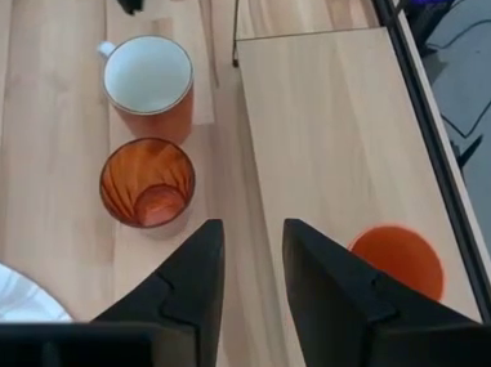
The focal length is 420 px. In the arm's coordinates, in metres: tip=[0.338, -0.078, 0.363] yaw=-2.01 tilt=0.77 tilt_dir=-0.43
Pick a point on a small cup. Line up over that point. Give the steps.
Small cup: pixel (397, 260)
Where the gripper would land: (232, 320)
Error right in the picture ≈ 0.146 m
Error up in the picture ≈ 0.045 m
Picture right, in the arm's axes = (cos(yaw), sin(yaw)) = (cos(-2.01), sin(-2.01)) = (-0.425, -0.905)
Picture up, in the arm's axes = (-sin(yaw), cos(yaw)) = (0.905, -0.425)
Move = error right × picture right + error up × picture up = 0.146 × (-0.425, -0.905) + 0.045 × (0.905, -0.425) = (-0.021, -0.151) m
New position = tip + move = (0.338, -0.078) + (-0.021, -0.151) = (0.317, -0.229) m
Distance to move = √((-0.021)² + (-0.151)²) = 0.152 m
Already lined up (within 0.02 m)? 0.152 ≥ 0.02, so no
